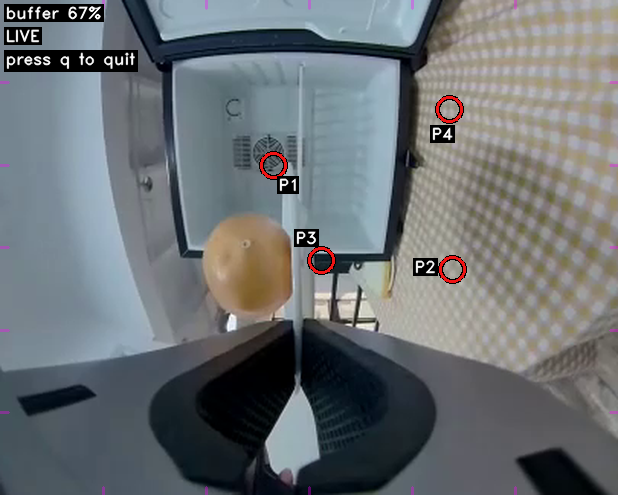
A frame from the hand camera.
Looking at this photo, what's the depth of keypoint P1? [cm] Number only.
59.9
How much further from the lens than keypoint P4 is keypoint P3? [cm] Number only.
21.1
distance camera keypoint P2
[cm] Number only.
32.2
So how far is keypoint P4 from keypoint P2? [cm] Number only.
24.6
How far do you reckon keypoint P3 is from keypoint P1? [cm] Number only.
29.8
